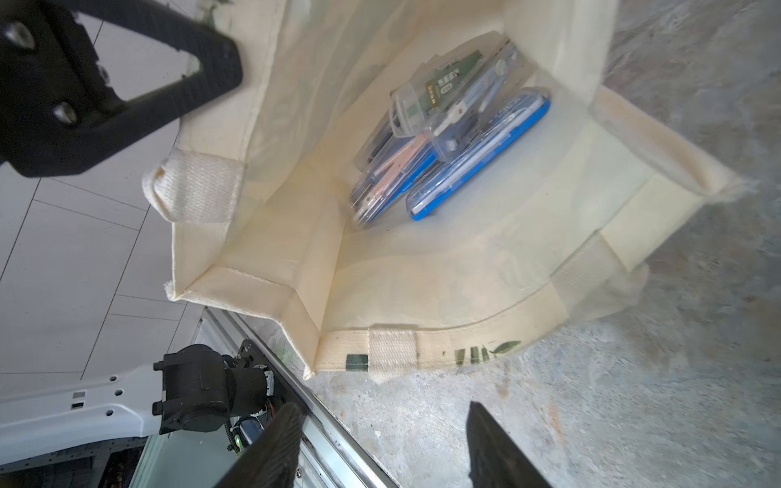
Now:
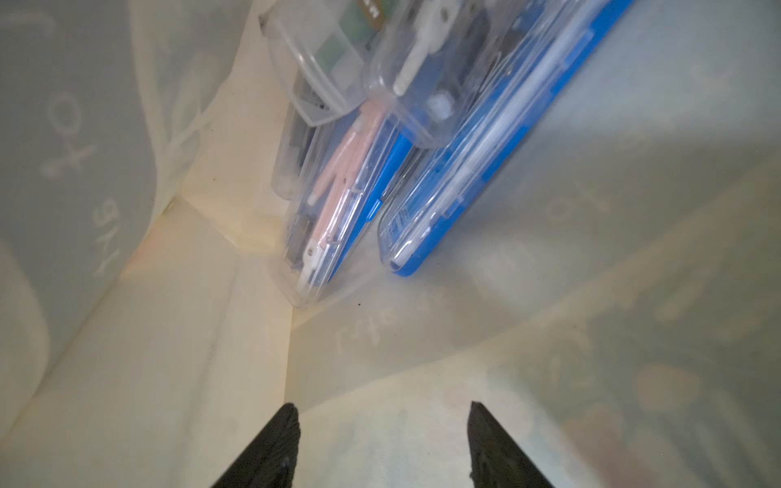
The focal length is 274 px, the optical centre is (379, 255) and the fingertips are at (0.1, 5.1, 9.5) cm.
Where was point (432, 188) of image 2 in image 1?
[439, 179]
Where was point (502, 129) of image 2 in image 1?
[473, 161]
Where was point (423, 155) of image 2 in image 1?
[439, 166]
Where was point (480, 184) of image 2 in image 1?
[460, 182]
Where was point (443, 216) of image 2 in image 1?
[441, 192]
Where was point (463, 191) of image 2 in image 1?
[452, 183]
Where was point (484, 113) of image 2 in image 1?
[468, 153]
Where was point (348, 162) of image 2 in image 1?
[402, 157]
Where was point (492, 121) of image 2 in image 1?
[470, 157]
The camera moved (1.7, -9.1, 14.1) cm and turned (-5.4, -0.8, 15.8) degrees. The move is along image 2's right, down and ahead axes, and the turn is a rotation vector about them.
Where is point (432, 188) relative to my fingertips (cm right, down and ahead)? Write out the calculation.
Match in image 1: (439, 179)
Lens distortion: small, but non-square pixels can throw off triangulation
Depth by eye ≈ 15.2 cm
Right of the camera ≈ 2.9 cm
Down from the camera ≈ -3.5 cm
From the fingertips = (right, down, depth) − fingertips = (2.9, -3.5, 15.2) − (0.1, 5.1, 9.5) = (2.8, -8.6, 5.7) cm
Is that point where the fingertips would close? no
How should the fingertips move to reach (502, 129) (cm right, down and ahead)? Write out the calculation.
Match in image 1: (473, 161)
Lens distortion: small, but non-square pixels can throw off triangulation
Depth by eye ≈ 12.8 cm
Right of the camera ≈ 5.7 cm
Down from the camera ≈ -5.5 cm
From the fingertips = (right, down, depth) − fingertips = (5.7, -5.5, 12.8) − (0.1, 5.1, 9.5) = (5.6, -10.6, 3.3) cm
Is that point where the fingertips would close? no
